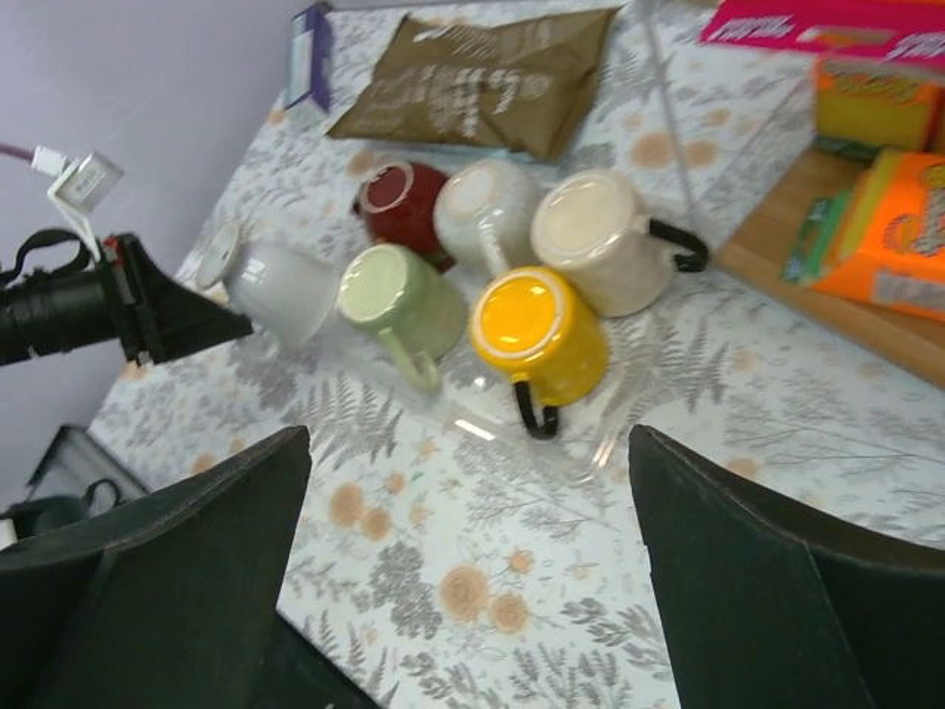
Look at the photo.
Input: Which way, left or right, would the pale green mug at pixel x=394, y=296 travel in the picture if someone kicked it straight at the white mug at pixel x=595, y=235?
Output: right
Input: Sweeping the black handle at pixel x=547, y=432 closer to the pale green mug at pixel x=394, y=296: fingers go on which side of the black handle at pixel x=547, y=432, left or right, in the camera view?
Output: right
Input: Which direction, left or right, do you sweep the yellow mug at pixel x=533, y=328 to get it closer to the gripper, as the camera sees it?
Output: left
